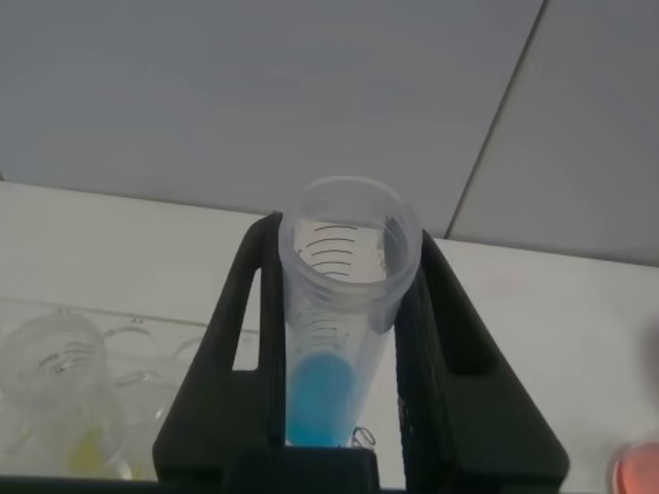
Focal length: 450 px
what depth is the surface at column 518, row 331 at
(A) 332 millimetres
(B) 481 millimetres
Answer:
A
what depth is the surface at column 288, row 260 at
(A) 55 millimetres
(B) 29 millimetres
(C) 202 millimetres
(D) 105 millimetres
Answer:
D
Looking at this photo, what's the depth of the surface at column 411, row 118?
(A) 190 millimetres
(B) 334 millimetres
Answer:
B
